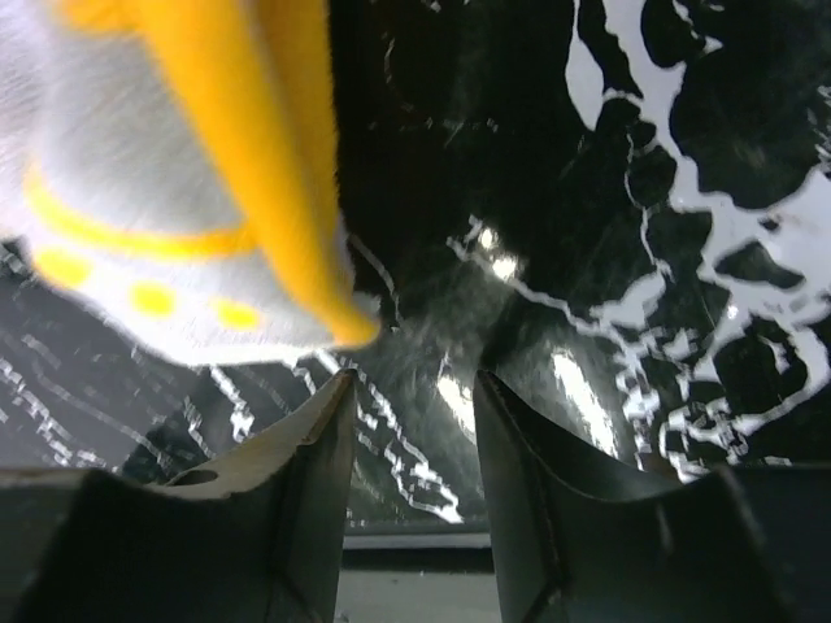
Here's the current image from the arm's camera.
(1) fingertips—the towel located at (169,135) distance?
A) 4 inches
B) 2 inches
Solution: A
